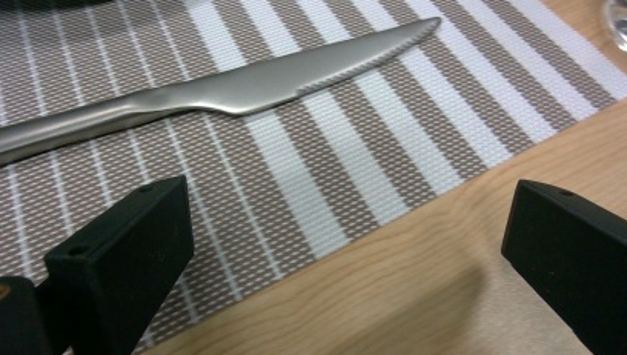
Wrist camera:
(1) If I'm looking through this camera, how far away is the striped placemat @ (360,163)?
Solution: ~114 mm
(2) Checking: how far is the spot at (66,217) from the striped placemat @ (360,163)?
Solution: ~95 mm
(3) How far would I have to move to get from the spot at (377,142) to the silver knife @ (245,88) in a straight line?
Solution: ~51 mm
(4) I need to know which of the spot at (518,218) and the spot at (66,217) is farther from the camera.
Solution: The spot at (66,217)
